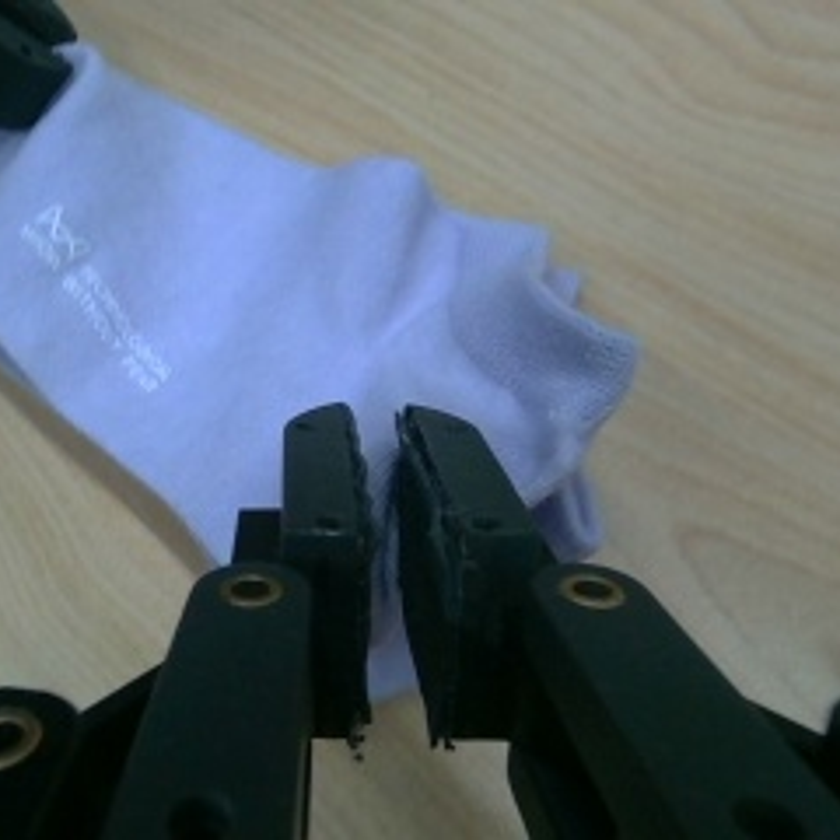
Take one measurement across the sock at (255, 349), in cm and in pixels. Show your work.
Physical size ~ 7.5 cm
Edge pixels: (138, 479), (418, 170)
Size in the image = sqrt((418 - 138)**2 + (479 - 170)**2) = 417 px
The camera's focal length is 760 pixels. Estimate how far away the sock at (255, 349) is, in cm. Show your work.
Distance from the camera = focal length * physical size / size in the image = 760 * 7.5 / 417 = 13.7 cm
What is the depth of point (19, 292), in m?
0.153
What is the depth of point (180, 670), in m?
0.059
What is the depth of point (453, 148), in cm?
18.1
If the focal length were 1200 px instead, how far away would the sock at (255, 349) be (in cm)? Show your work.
Distance from the camera = focal length * physical size / size in the image = 1200 * 7.5 / 417 = 21.6 cm
